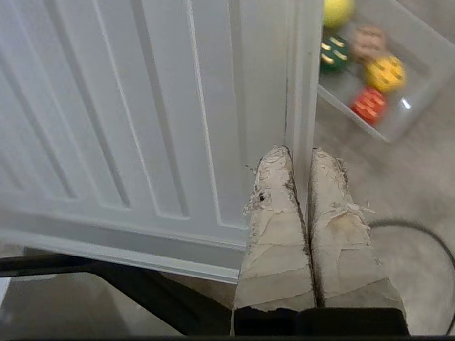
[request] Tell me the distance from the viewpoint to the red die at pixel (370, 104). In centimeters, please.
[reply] The camera is 50.6 centimeters from the red die at pixel (370, 104).
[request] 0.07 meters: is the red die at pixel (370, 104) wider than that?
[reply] no
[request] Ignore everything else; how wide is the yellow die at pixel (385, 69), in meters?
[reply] Maybe 0.058 meters.
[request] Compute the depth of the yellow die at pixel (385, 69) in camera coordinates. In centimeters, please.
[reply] Approximately 50.2 centimeters.
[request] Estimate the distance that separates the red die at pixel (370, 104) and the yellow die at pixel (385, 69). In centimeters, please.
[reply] approx 6.1 centimeters
